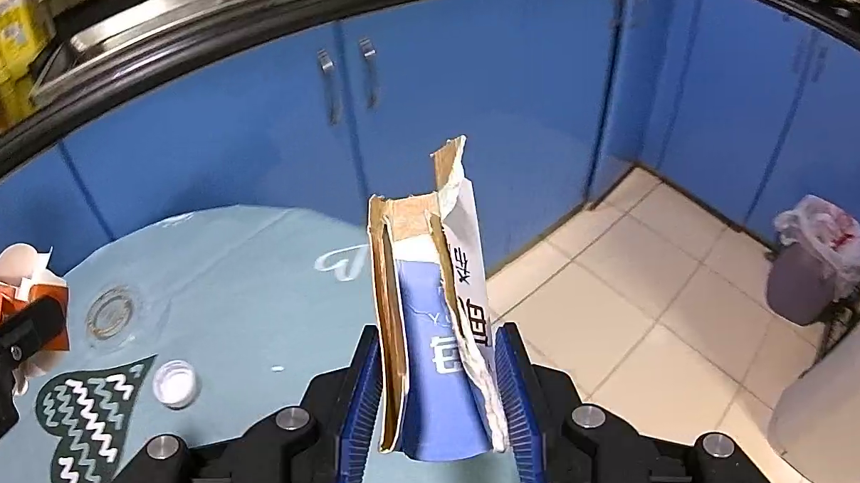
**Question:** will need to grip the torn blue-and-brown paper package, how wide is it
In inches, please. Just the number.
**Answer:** 1.1

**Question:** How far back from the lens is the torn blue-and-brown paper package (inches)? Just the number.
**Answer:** 4.7

